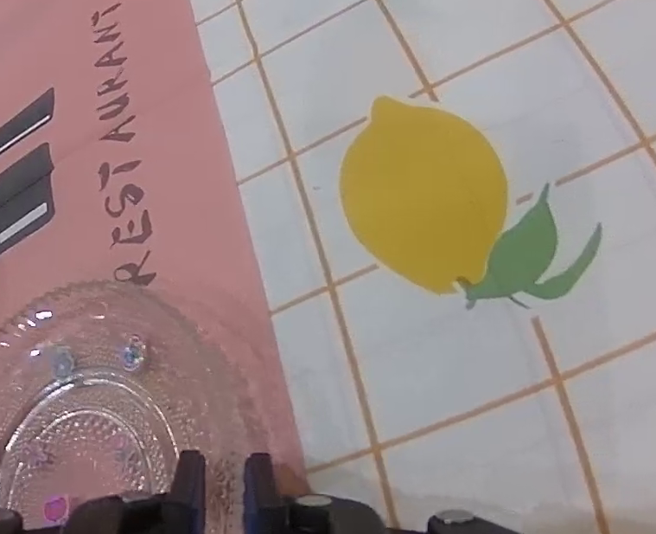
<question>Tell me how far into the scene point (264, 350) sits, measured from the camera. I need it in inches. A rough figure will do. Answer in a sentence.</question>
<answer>It's 7in away.</answer>
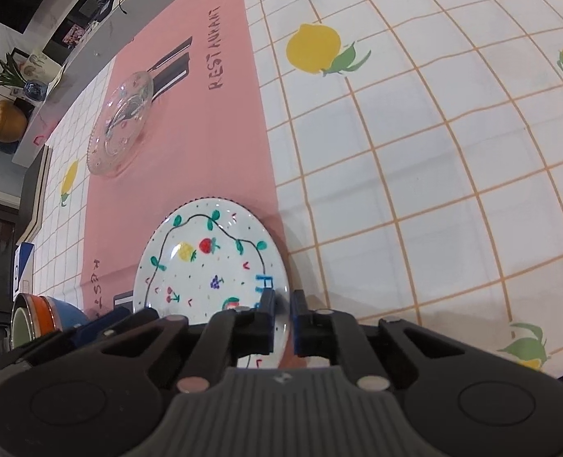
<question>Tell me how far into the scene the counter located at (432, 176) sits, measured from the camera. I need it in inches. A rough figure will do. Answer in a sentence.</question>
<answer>It's 6in away.</answer>
